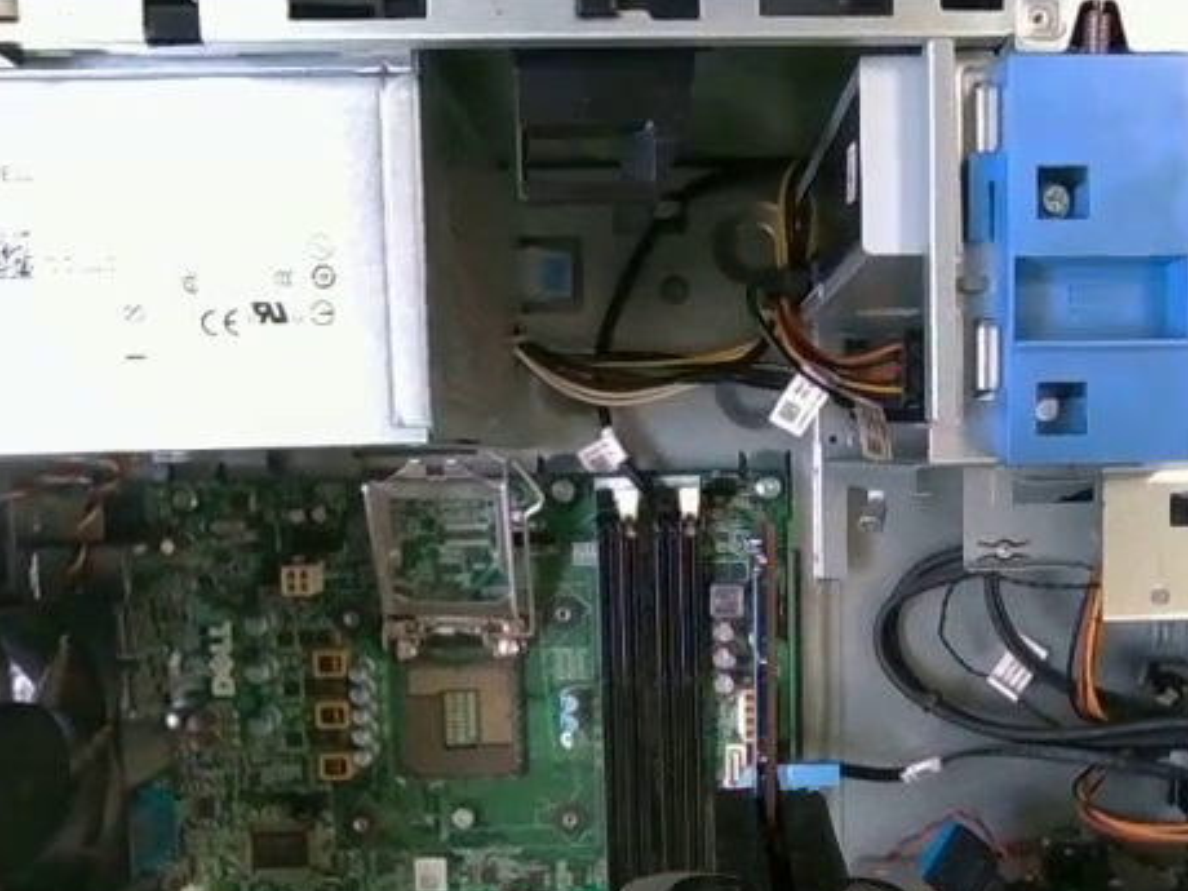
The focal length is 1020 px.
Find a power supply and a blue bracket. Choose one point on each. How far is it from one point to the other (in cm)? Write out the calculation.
Power supply: pixel (130, 251), depth: about 21.0 cm
Blue bracket: pixel (1080, 251), depth: about 20.4 cm
Gap across the image: about 19.5 cm
Depth gap = 21.0 - 20.4 = 0.6 cm
Distance = sqrt(gap across the image^2 + depth gap^2) = sqrt(19.5^2 + 0.6^2) = 19.5 cm
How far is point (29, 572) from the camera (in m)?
0.298
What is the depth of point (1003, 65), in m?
0.203
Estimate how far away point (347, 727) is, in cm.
36.2
